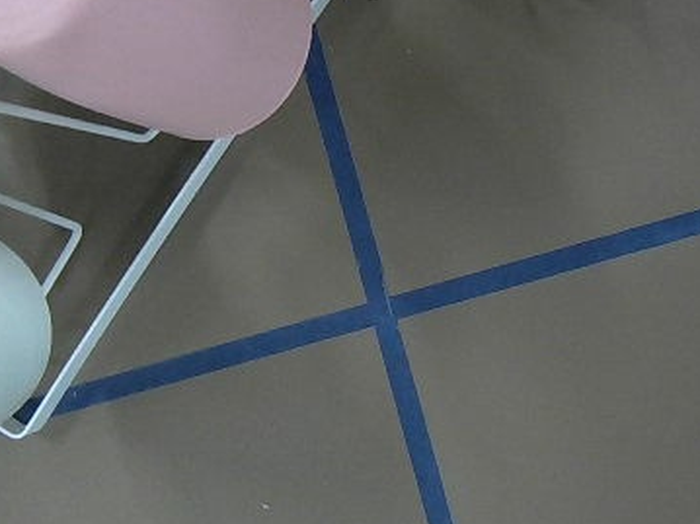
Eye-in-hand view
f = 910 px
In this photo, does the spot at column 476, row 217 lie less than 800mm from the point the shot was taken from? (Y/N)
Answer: Y
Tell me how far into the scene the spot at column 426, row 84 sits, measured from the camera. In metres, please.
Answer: 0.377m
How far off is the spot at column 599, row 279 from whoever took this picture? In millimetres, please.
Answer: 368mm
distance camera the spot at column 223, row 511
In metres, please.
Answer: 0.389m
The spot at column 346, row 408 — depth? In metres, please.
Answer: 0.382m
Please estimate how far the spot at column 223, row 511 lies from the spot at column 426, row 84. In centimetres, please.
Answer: 19.8cm
